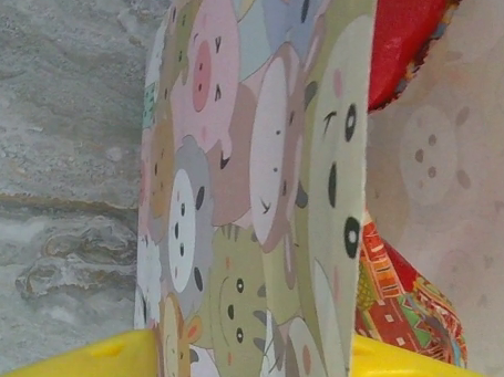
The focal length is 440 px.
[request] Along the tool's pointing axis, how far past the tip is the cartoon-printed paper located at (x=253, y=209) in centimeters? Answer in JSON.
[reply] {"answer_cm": 2}
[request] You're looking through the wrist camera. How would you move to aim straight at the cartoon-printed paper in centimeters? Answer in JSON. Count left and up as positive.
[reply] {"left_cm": -1, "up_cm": 2}
